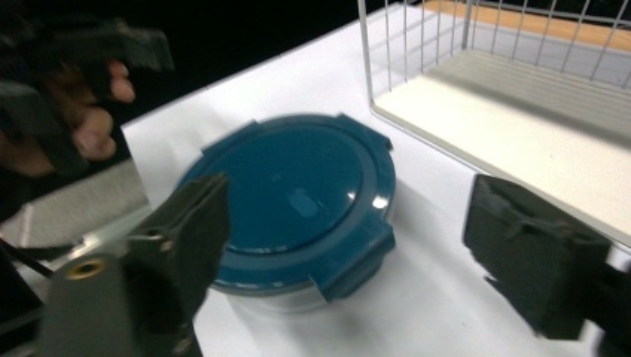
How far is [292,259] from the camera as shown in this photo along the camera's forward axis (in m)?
0.163

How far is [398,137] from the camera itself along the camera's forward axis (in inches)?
12.53

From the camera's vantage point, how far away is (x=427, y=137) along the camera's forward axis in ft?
0.990

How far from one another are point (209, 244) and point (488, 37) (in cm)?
47.6

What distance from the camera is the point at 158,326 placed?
6.3 cm

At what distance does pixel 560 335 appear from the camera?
0.066 meters

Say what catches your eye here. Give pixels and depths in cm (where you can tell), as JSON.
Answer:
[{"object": "dark teal clip-on lid", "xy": [298, 194], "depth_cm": 19.1}, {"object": "white two-tier wire rack", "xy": [521, 95]}]

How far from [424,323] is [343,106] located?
0.253m

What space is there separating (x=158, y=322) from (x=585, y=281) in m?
0.084

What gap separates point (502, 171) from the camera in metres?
0.250

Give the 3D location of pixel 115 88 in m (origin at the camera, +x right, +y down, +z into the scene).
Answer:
(-0.155, -0.070, 0.250)

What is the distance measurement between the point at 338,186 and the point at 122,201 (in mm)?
1429

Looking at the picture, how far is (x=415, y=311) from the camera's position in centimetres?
19.9

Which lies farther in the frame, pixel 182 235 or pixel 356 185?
pixel 356 185

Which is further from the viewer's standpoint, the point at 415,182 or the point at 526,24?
the point at 526,24

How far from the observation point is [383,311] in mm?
203

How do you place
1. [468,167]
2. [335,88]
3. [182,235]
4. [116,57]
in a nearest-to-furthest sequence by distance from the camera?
[182,235] → [116,57] → [468,167] → [335,88]

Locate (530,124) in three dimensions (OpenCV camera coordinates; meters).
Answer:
(0.186, -0.047, 0.278)
